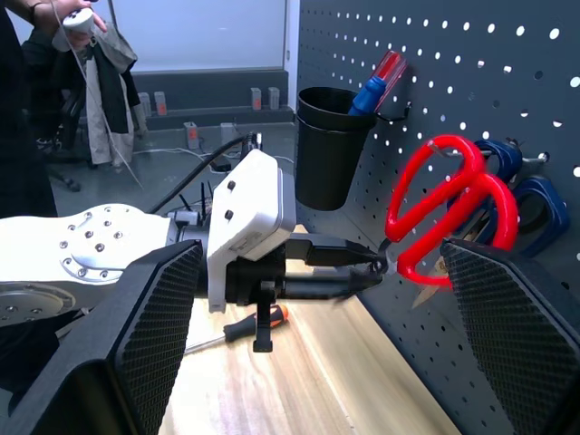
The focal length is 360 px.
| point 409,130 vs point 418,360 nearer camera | point 409,130 |
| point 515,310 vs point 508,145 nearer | point 515,310 |
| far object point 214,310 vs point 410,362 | point 410,362 |
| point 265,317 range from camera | 224 mm |
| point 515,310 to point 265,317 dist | 167 mm |
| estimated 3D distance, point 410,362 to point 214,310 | 297 mm |
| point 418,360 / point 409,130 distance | 253 mm |
